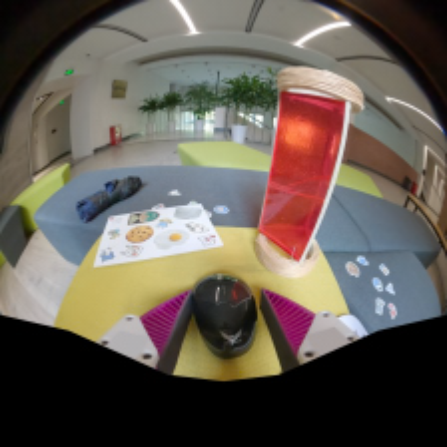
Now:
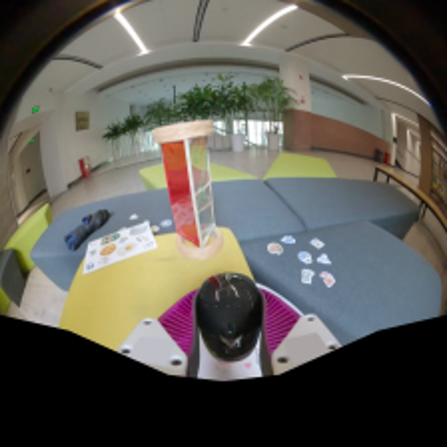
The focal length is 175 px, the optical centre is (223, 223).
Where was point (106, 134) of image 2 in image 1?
[143, 107]
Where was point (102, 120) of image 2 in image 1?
[140, 92]
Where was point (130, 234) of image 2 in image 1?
[175, 216]
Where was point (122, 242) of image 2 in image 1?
[163, 227]
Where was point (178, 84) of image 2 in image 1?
[223, 71]
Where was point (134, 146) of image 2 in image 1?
[169, 123]
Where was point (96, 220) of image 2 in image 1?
[123, 188]
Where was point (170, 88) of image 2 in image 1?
[214, 73]
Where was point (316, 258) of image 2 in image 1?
[385, 286]
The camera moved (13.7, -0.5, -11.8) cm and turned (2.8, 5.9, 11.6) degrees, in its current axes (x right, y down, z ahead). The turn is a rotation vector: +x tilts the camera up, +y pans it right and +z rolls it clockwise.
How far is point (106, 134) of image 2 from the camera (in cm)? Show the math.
Same point in image 1: (143, 107)
Lens distortion: too large to triangulate
Estimated depth ≈ 465.3 cm
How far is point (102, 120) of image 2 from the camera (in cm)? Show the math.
Same point in image 1: (140, 92)
Lens distortion: too large to triangulate
Estimated depth ≈ 424.2 cm
